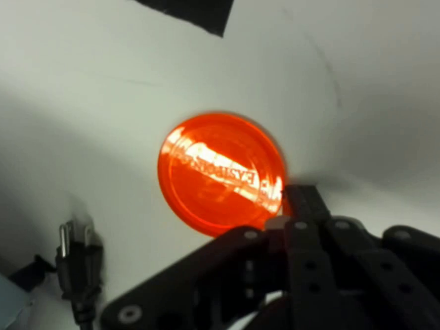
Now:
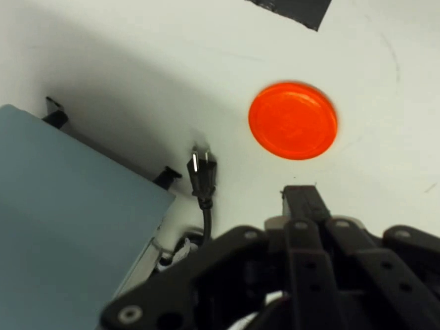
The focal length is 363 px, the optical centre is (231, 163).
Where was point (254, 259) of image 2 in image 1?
on the gripper
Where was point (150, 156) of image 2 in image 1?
[16, 240]
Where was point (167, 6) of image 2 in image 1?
[34, 14]
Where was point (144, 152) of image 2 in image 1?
[8, 234]
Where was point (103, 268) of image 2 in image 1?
out of view
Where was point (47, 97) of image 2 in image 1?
out of view
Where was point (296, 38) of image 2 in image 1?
[198, 50]
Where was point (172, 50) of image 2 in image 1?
[42, 77]
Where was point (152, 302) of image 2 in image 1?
on the gripper
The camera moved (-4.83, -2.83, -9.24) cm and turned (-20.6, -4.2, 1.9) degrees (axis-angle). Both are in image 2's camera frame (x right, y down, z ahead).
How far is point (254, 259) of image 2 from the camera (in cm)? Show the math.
Match in image 1: it moves with the camera, so can't triangulate
Estimated depth ≈ 11.8 cm
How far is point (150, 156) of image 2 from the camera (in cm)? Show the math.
Match in image 1: (16, 240)
Lens distortion: small
Corrected for the turn = (16, 240) rotated by (20.6, 4.2, -1.9) degrees = (54, 114)
Parallax in x = 54 - 150 = -96 px
Pixels from centre = 54 - 231 = -177 px
Depth = (focal length × move right - pixels from centre × move ahead) / parallax = (363 × (-4.83) - (-177) × (-9.24)) / (-96) = (-1753.29 - 1635.48) / (-96) = -3388.77 / (-96) = 35.3 cm
